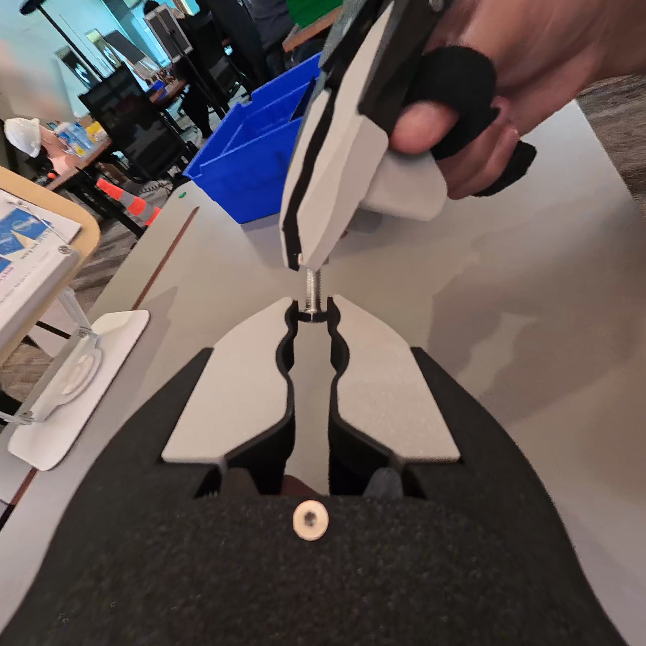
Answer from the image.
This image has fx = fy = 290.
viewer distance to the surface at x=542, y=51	4.8in.
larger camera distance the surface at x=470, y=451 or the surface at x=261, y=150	The surface at x=261, y=150.
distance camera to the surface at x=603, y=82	51.0in.
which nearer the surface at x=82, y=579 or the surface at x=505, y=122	The surface at x=82, y=579.
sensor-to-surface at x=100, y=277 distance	113.2in.
